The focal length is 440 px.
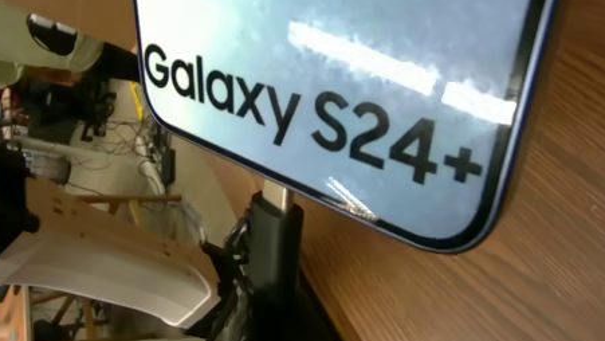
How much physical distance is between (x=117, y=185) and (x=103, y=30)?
243.4cm

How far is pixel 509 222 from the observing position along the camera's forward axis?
0.387m

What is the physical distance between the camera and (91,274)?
30.6 cm

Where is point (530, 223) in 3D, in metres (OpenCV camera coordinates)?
(0.191, 0.044, 0.375)

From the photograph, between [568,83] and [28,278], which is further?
[568,83]

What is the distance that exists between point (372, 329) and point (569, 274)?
0.197m

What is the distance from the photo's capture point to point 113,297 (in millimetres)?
330

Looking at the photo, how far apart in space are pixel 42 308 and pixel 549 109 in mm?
2460

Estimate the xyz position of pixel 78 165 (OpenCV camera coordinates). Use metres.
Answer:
(-1.599, -0.034, 3.026)

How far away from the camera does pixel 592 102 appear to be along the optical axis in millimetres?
356

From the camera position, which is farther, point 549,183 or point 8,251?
point 549,183

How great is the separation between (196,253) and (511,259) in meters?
0.277

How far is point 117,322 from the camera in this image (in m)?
2.351

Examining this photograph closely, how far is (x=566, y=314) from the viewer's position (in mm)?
347

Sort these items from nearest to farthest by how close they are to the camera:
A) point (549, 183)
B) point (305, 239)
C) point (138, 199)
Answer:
point (549, 183), point (305, 239), point (138, 199)

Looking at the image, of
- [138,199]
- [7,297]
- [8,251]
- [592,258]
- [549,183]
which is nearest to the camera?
[8,251]

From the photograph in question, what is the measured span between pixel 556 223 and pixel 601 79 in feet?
0.396

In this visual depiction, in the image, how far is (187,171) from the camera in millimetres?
2328

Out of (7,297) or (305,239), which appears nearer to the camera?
(305,239)

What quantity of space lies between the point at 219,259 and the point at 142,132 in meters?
2.691

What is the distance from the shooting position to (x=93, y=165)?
304.3cm

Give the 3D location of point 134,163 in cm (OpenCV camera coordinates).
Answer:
(-113.1, -5.1, 288.4)

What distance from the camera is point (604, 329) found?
0.329m
